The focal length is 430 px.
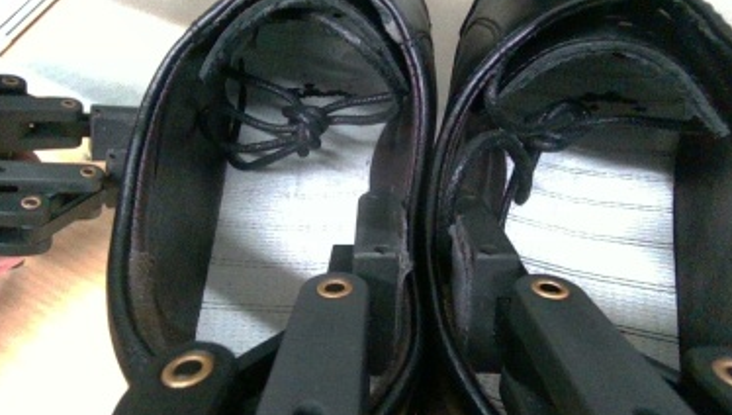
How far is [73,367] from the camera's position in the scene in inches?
8.04

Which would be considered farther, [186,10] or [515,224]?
[186,10]

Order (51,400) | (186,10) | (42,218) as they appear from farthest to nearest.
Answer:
1. (186,10)
2. (51,400)
3. (42,218)

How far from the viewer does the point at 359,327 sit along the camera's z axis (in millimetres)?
64

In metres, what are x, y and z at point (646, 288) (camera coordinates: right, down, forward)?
(0.124, 0.036, 0.185)

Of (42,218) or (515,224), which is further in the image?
(515,224)

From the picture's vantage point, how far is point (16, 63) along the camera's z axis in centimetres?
29.0

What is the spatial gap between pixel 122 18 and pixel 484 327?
1.074ft

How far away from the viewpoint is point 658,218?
0.193 m

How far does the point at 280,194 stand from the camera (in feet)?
0.735

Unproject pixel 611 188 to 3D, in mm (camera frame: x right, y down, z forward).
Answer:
(118, -9, 201)

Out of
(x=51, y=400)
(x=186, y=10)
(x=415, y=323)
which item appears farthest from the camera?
(x=186, y=10)

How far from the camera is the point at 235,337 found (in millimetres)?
198

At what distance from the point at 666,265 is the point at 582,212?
4.1cm

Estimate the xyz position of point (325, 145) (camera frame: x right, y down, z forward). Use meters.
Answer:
(-0.022, -0.033, 0.231)

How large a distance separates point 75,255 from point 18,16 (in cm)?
20.5

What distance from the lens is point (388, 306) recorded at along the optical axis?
8.0cm

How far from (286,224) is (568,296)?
16.6cm

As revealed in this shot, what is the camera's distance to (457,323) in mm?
87

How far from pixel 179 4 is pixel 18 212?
0.211 metres

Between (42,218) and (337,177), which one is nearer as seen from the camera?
(42,218)

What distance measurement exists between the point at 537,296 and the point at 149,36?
12.06 inches

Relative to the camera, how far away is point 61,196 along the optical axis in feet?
0.503
